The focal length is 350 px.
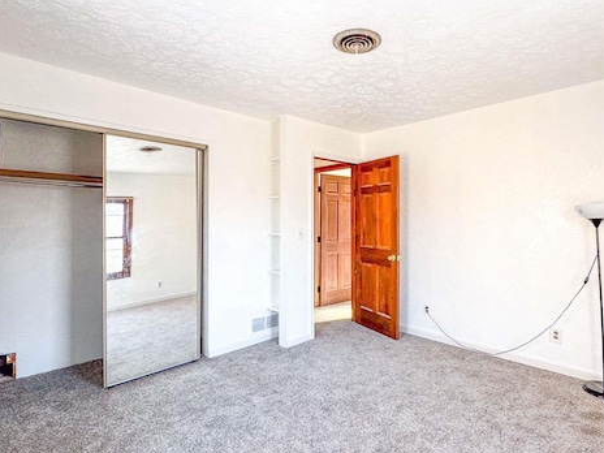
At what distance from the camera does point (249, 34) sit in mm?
2150

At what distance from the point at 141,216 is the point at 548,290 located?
3822 mm

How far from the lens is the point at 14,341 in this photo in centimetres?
341

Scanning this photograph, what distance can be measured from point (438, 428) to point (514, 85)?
9.09ft

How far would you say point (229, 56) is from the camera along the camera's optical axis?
2465 millimetres

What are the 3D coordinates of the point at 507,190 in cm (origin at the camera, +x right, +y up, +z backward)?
(205, 36, -335)

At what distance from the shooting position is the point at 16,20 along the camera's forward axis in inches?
84.7

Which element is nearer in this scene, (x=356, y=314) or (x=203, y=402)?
(x=203, y=402)

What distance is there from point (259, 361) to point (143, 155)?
224 centimetres

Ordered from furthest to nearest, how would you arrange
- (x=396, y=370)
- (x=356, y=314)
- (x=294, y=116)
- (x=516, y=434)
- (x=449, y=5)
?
(x=356, y=314) > (x=294, y=116) > (x=396, y=370) > (x=516, y=434) > (x=449, y=5)

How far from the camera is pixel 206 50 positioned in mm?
2388

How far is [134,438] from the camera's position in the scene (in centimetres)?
241

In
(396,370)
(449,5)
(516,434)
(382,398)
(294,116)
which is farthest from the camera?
(294,116)

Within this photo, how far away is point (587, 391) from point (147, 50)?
4.17 meters

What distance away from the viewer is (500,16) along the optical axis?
6.05ft

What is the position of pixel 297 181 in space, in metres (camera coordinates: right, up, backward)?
(-0.03, 0.52, -3.99)

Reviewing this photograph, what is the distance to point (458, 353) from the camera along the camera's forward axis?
3.59m

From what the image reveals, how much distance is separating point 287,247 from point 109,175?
181 centimetres

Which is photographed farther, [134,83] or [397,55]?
[134,83]

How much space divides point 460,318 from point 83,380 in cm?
364

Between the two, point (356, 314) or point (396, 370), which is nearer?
point (396, 370)

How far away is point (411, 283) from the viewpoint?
14.0 ft

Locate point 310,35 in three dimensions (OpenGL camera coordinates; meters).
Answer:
(0.06, 1.19, -2.13)
